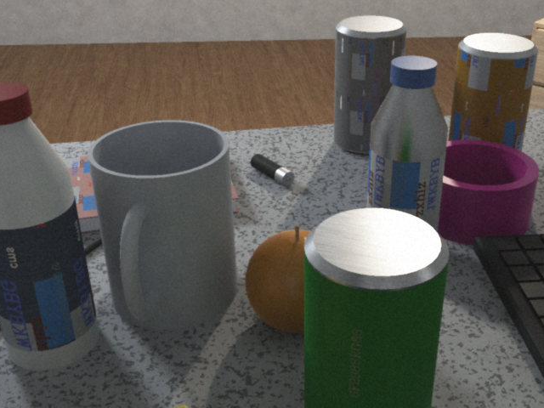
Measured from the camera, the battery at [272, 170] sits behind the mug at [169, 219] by 0.21 metres.
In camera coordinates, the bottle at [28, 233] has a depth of 0.38 metres.
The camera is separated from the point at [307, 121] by 2.90 metres.
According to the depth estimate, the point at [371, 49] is 0.62 metres from the camera.
